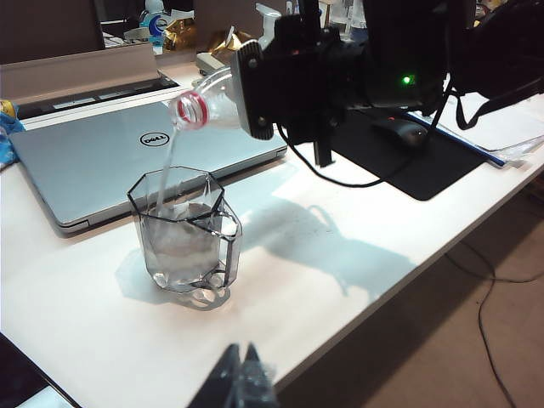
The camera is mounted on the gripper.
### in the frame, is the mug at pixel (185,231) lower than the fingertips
No.

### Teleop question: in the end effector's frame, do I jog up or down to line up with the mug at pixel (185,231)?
It's down in the gripper's frame.

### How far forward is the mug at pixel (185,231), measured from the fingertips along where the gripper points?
202 millimetres more.

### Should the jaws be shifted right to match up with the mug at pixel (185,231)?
No.

